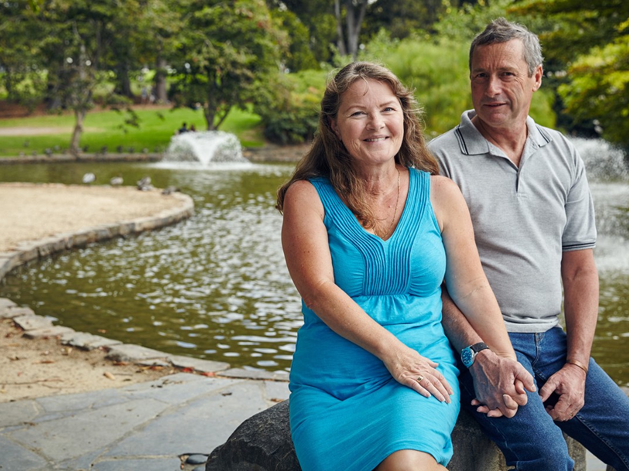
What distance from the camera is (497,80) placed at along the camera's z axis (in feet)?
8.80

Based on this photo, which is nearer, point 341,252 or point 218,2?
point 341,252

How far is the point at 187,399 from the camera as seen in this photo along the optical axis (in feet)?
14.1

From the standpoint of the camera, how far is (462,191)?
8.80 ft

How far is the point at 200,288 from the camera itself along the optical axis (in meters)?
7.67

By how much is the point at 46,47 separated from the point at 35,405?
21295 millimetres

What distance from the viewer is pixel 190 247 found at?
9.87m

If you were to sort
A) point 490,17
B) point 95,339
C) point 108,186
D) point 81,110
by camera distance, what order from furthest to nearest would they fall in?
1. point 490,17
2. point 81,110
3. point 108,186
4. point 95,339

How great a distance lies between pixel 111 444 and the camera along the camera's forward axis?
3590mm

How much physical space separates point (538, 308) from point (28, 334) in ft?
14.7

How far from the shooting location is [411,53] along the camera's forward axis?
21070 mm

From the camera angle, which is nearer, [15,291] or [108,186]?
[15,291]

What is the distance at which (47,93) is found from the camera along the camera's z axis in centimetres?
2397

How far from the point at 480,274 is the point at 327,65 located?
31736mm

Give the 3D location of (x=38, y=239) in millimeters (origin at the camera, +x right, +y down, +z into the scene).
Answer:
(-3737, 52, 9805)

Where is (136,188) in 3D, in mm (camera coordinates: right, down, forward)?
(-3889, -1037, 15881)

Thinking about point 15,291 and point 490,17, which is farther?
point 490,17

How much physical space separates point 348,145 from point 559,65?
28266 millimetres

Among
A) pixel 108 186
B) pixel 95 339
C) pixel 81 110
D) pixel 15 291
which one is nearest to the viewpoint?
pixel 95 339

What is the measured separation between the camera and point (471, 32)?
3005 cm

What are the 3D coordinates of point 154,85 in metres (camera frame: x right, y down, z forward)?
(-8.98, -8.43, 40.73)

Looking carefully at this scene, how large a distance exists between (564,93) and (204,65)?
41.3 feet

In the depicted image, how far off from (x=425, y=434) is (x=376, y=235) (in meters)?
0.66
